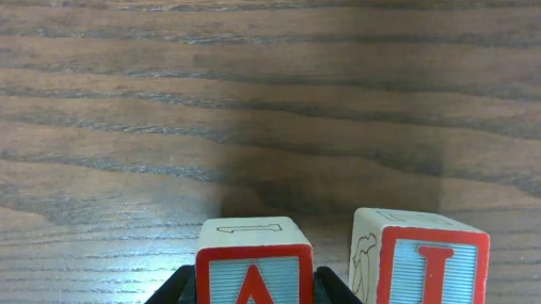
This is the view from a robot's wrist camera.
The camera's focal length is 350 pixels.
- depth at the spot at [245, 84]: 12.7 cm.
- line length the spot at [458, 4] to the spot at [120, 82]: 12.6 cm.
- the spot at [120, 82] z-depth: 12.7 cm.
- lens-to-spot at [415, 221] distance: 10.5 cm.
